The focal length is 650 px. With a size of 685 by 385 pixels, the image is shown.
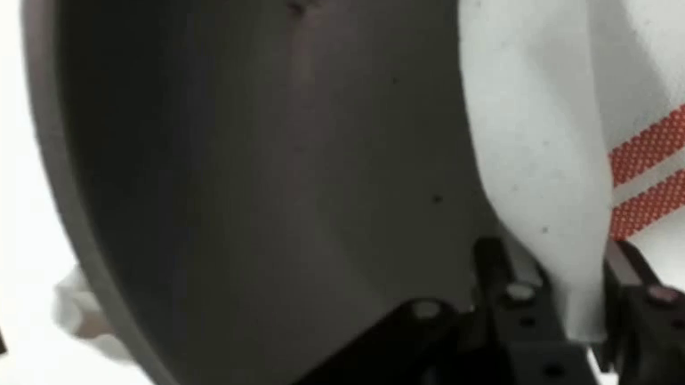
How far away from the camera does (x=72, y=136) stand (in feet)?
0.526

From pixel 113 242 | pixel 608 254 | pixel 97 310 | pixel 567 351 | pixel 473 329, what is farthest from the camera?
pixel 97 310

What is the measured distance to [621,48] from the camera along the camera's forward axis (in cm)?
16.8

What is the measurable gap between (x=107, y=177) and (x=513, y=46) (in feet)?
0.339

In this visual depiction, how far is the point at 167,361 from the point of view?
188mm

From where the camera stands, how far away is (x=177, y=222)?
0.186 m

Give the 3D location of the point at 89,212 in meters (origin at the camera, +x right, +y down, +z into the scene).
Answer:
(-0.060, 0.005, 0.168)

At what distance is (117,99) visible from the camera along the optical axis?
0.167m

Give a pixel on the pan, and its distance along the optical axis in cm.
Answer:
(269,139), 19.3 cm

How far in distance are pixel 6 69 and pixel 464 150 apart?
0.153 m

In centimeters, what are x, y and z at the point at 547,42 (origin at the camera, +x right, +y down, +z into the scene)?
(4.5, -3.3, 14.0)

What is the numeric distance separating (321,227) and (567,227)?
0.087 meters

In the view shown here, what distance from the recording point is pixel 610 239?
15.6 centimetres

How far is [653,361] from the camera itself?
0.364 feet

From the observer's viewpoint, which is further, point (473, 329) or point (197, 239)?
point (197, 239)

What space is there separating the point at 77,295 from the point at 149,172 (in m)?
0.085

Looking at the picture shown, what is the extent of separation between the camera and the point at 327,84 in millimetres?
190

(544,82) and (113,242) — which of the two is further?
(113,242)
